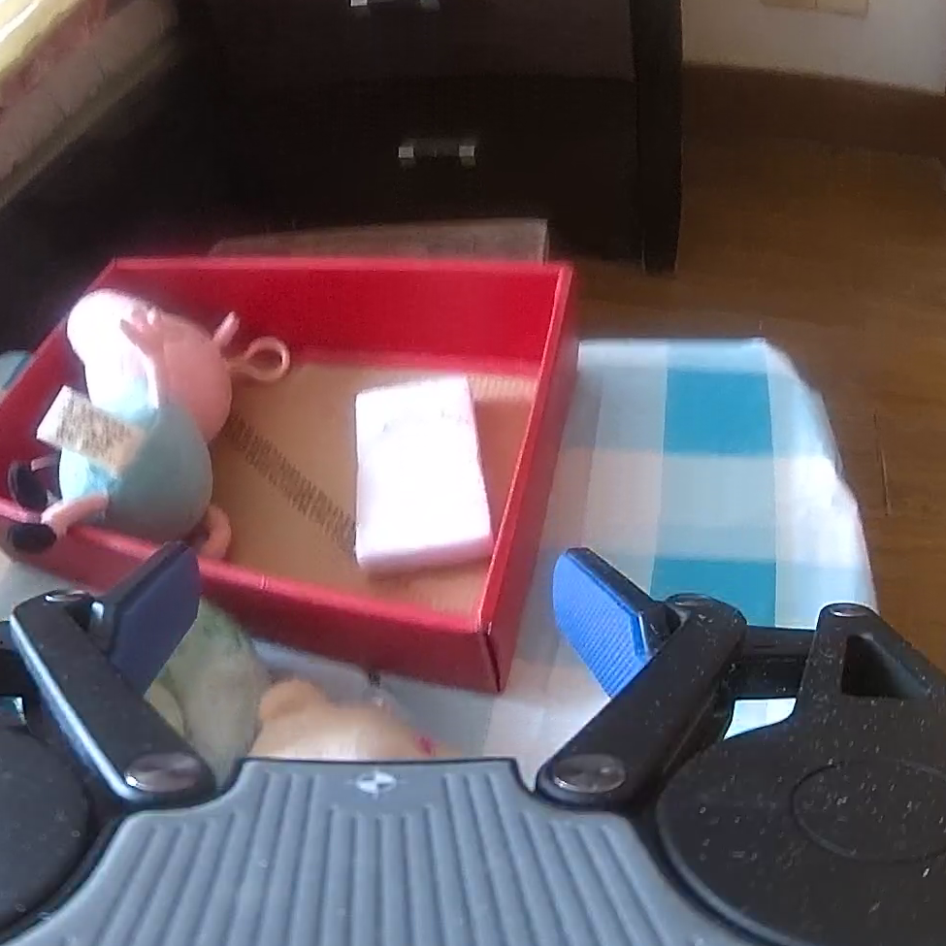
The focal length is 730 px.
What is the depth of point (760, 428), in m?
0.316
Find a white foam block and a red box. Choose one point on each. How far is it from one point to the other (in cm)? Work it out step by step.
White foam block: at (425, 511), depth ≈ 31.1 cm
Red box: at (404, 314), depth ≈ 38.3 cm
Difference in the image plane ≈ 9.3 cm
Depth difference = 38.3 - 31.1 = 7.2 cm
Distance = sqrt(difference in the image plane^2 + depth difference^2) = sqrt(9.3^2 + 7.2^2) = 11.8 cm
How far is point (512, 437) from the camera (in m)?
0.352
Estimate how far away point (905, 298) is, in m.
0.687
